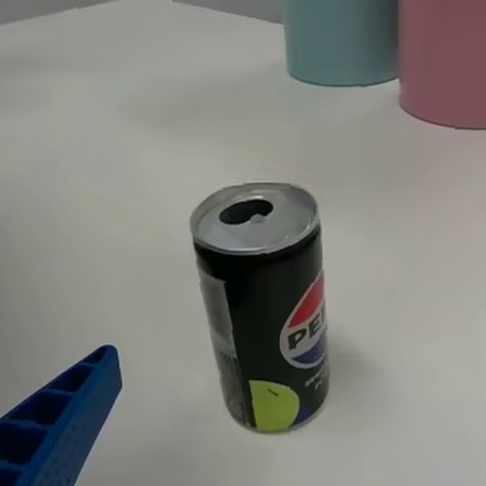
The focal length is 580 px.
Operator: In this picture, how far from the camera is the can?
Robot: The camera depth at the can is 0.225 m.
Operator: Planning a pinch grasp on the can: how wide is it?
Robot: The estimated width of the can is 0.049 m.
Operator: What's the end-to-end length of the can?
Robot: From one end to the other, the can is roughly 0.114 m.
